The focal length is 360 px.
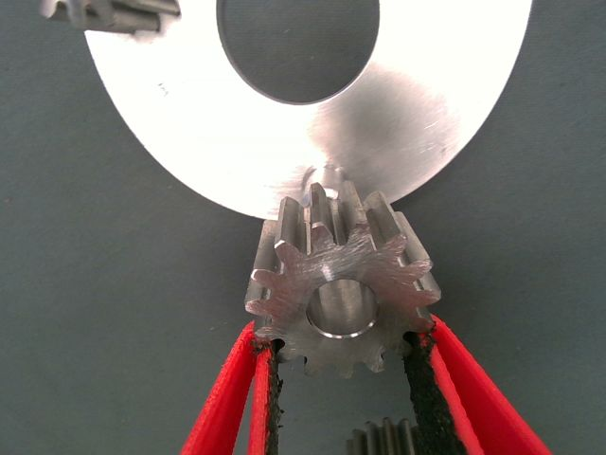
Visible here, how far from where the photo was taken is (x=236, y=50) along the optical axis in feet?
0.39

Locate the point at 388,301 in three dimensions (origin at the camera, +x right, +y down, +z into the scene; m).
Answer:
(0.016, 0.016, 0.075)

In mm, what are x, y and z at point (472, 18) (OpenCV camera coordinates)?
(48, -60, 106)

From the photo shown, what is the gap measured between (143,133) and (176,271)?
62 millimetres

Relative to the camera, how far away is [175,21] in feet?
0.36

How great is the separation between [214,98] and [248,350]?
0.08 m

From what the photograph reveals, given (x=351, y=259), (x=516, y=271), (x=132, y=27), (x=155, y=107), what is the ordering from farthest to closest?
(x=516, y=271)
(x=155, y=107)
(x=132, y=27)
(x=351, y=259)

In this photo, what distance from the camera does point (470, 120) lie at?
118 millimetres

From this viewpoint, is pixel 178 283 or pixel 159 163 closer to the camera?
pixel 159 163

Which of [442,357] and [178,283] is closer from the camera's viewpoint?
[442,357]

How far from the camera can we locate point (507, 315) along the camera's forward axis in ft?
0.53

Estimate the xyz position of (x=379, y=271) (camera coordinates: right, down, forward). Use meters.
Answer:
(0.014, 0.010, 0.072)

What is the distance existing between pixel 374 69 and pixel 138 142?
8.8cm

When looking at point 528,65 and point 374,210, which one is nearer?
point 374,210

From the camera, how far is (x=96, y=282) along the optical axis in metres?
0.17

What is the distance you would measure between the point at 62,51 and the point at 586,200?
7.69 inches

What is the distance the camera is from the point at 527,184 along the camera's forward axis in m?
0.13

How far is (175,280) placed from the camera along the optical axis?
162 millimetres

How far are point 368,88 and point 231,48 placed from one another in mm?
47

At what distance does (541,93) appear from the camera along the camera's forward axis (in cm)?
12.0

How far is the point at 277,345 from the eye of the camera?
0.270 feet

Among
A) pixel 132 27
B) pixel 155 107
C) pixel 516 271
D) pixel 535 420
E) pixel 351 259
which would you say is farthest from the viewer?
pixel 535 420
